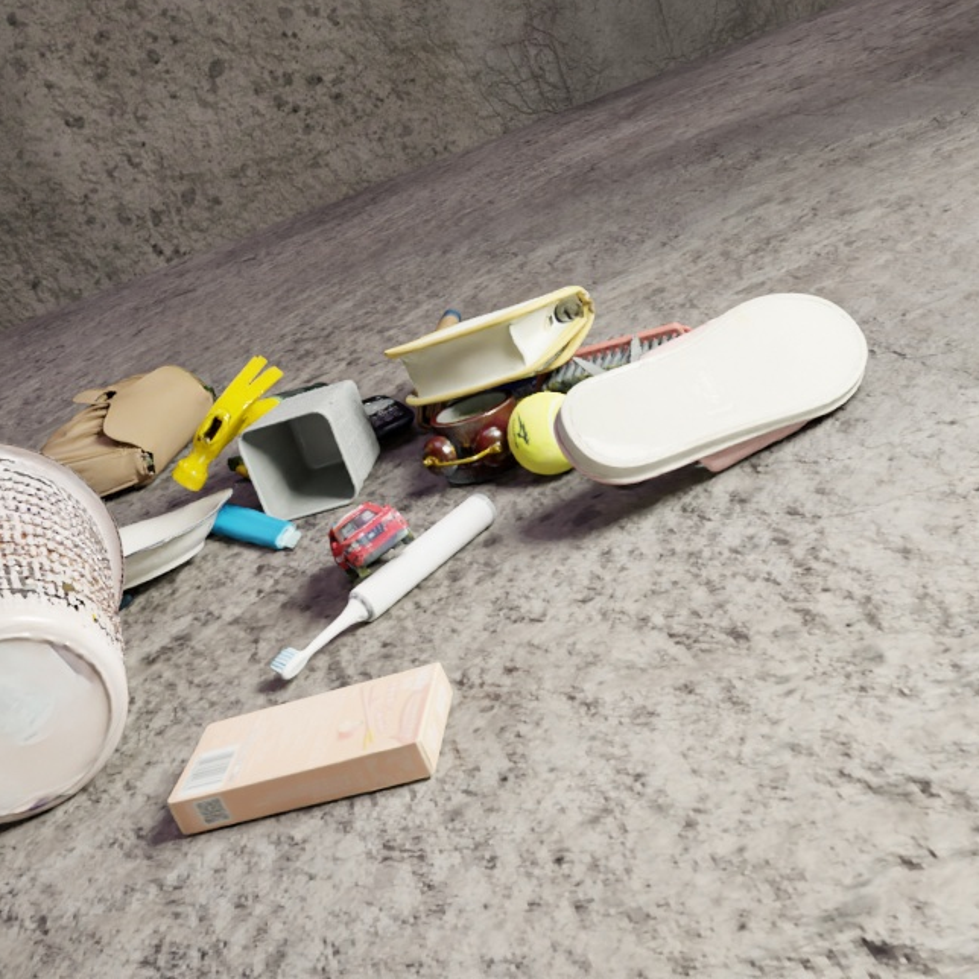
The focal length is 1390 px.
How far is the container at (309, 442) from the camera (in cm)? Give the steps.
Edge pixels: (249, 478), (373, 430)
Real size parallel to the image plane ~ 12.1 cm
Apparent size = sqrt((373 - 249)**2 + (478 - 430)**2) = 133 px
Distance = focal length * real size / apparent size = 1390 * 12.1 / 133 = 126.5 cm
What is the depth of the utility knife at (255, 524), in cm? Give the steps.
Edge pixels: (215, 519), (300, 538)
Real size parallel to the image plane ~ 7.6 cm
Apparent size = sqrt((300 - 215)**2 + (538 - 519)**2) = 87 px
Distance = focal length * real size / apparent size = 1390 * 7.6 / 87 = 121.4 cm
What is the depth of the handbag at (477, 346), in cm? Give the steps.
Edge pixels: (409, 378), (594, 316)
Real size parallel to the image plane ~ 17.2 cm
Apparent size = sqrt((594 - 409)**2 + (378 - 316)**2) = 195 px
Distance = focal length * real size / apparent size = 1390 * 17.2 / 195 = 122.6 cm
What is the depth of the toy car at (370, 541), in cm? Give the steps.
Edge pixels: (335, 560), (400, 512)
Real size parallel to the image plane ~ 6.0 cm
Apparent size = sqrt((400 - 335)**2 + (560 - 512)**2) = 81 px
Distance = focal length * real size / apparent size = 1390 * 6.0 / 81 = 103.0 cm
